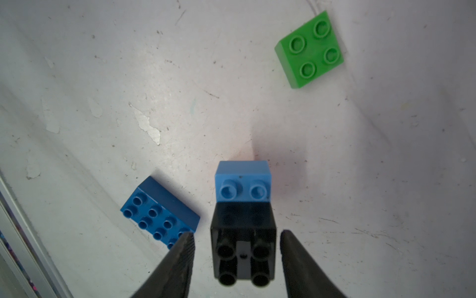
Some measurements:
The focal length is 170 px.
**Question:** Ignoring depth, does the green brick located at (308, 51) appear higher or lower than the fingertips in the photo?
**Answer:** higher

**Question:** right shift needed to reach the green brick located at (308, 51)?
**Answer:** yes

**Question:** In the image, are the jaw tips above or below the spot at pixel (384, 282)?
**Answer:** above

